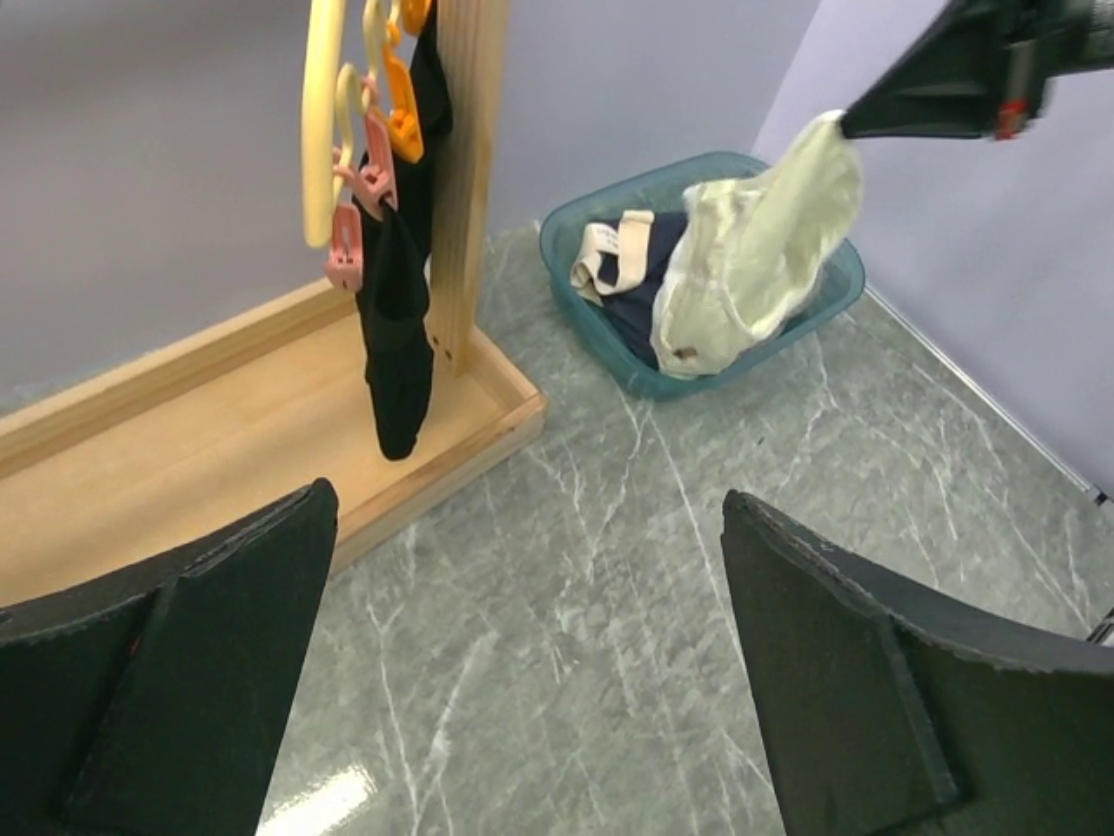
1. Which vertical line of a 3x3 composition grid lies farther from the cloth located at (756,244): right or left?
left
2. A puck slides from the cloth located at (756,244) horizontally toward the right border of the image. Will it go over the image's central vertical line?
no
